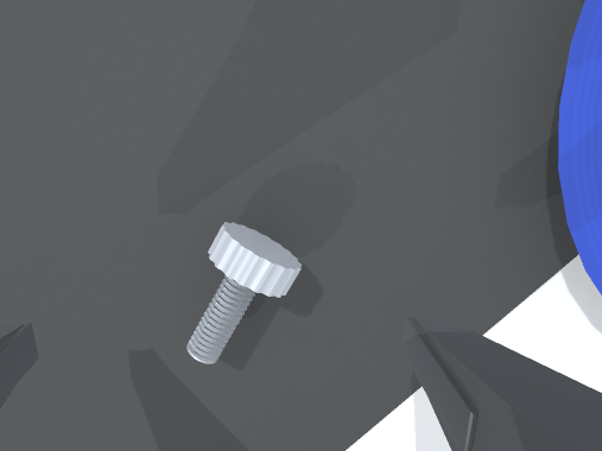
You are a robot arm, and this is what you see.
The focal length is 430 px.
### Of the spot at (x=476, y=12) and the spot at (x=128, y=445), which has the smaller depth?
spot at (x=476, y=12)

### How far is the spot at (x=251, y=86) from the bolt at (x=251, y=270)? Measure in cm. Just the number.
5.0

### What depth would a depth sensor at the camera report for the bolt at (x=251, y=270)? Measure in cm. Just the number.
10.4

